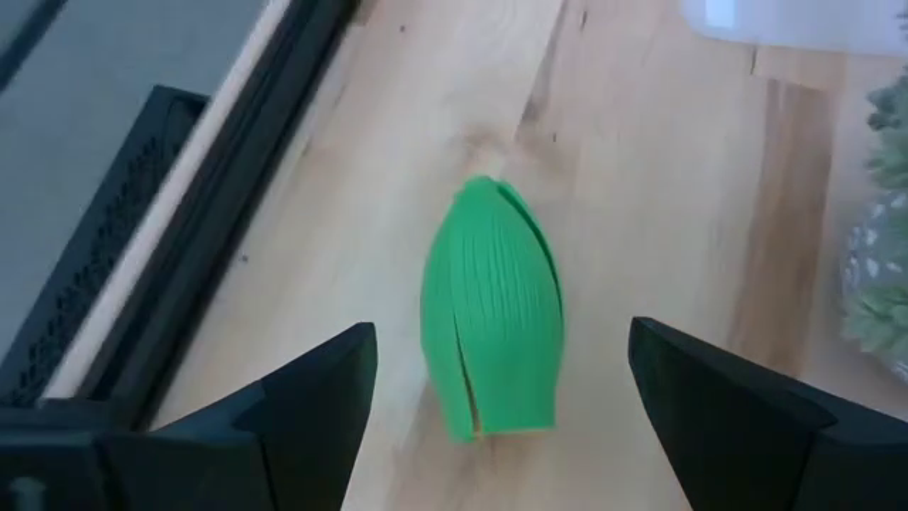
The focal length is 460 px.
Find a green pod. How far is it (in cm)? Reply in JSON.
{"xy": [494, 327], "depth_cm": 14.0}
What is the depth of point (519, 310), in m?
0.144
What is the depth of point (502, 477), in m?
0.163
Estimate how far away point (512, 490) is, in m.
0.162
